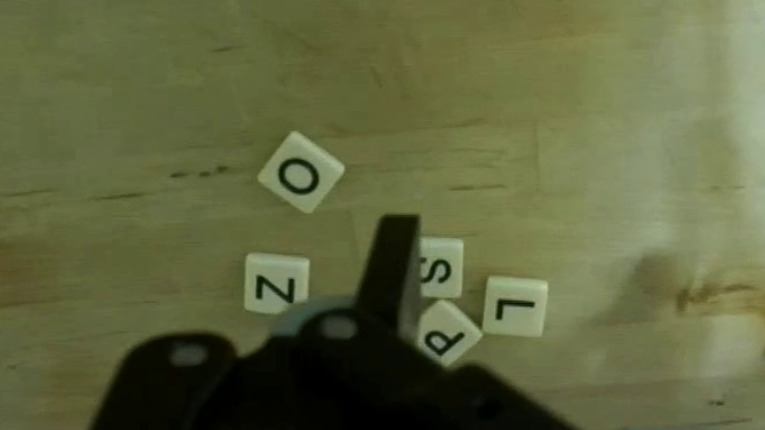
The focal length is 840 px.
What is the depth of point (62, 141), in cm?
24.0
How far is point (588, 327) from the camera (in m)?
0.264
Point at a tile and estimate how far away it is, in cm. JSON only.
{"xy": [516, 301], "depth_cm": 25.7}
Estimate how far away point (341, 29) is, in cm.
22.7
